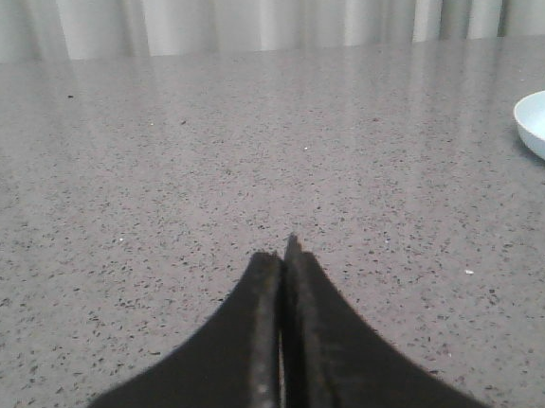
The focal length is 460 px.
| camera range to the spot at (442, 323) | 20.3 centimeters |
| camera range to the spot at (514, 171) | 31.6 centimeters |
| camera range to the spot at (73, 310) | 22.5 centimeters |
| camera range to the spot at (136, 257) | 25.9 centimeters |
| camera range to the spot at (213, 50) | 72.4 centimeters |
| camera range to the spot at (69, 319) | 22.0 centimeters |
